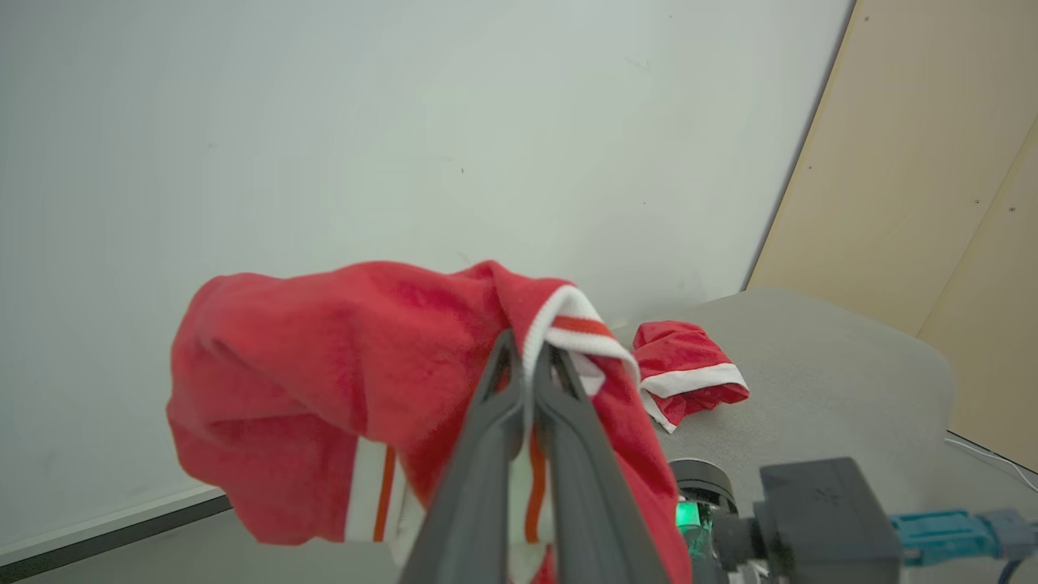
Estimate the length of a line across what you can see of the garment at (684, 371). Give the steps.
Real size ≈ 14.3 cm
Edge pixels: (662, 321), (702, 409)
Size in pixels = √((702 − 662)² + (409 − 321)²) = 97 px
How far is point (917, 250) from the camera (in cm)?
123.6
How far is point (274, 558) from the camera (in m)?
0.626
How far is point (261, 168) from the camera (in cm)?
51.7
